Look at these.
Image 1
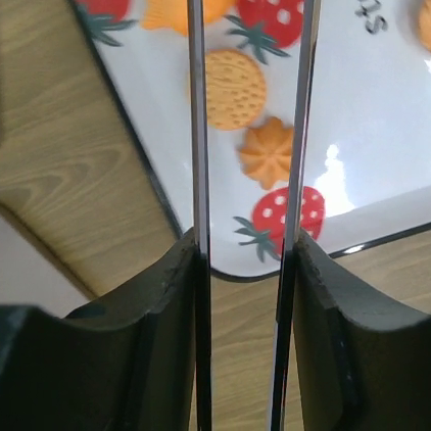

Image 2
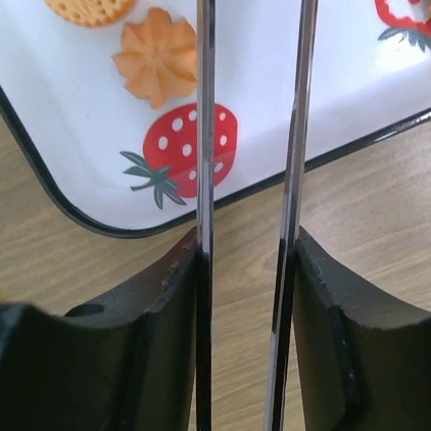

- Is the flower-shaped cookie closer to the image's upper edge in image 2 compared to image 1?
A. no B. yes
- B
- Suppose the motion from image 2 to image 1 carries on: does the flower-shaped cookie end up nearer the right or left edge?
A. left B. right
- B
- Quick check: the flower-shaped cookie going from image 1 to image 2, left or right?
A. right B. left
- B
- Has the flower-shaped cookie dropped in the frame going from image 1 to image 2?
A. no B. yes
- A
